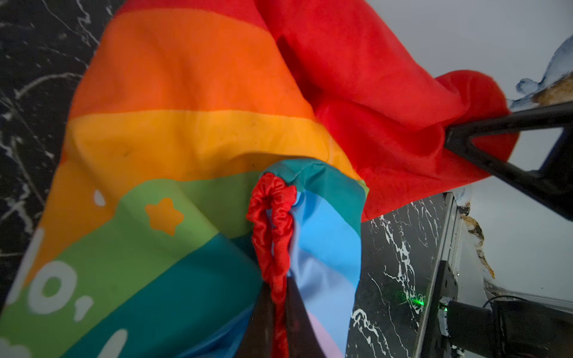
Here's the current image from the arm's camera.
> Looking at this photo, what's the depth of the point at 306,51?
12.5cm
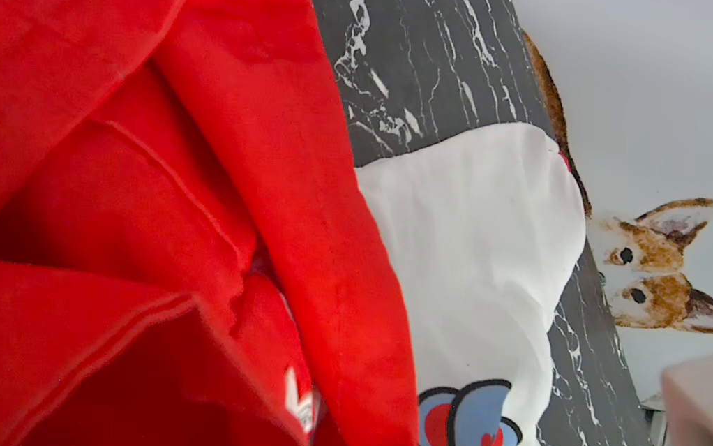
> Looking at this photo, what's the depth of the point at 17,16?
9.4cm
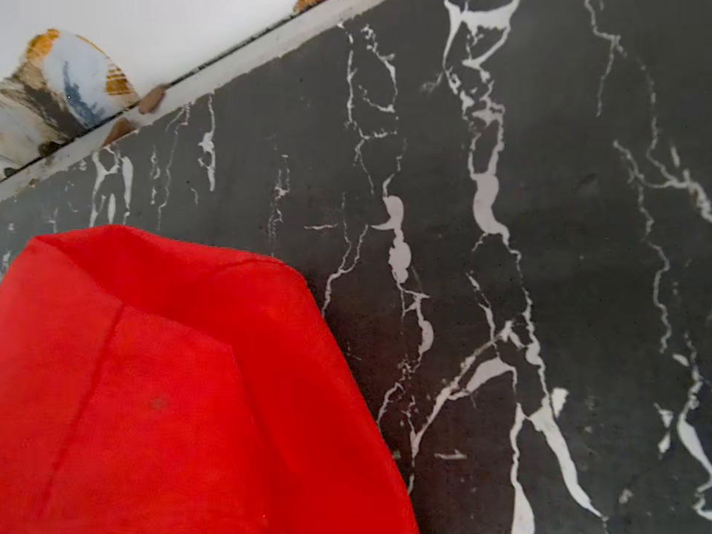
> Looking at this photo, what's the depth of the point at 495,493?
13.9cm
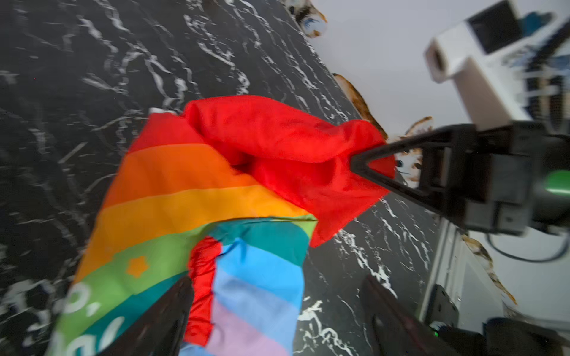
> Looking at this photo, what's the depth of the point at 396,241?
39.5cm
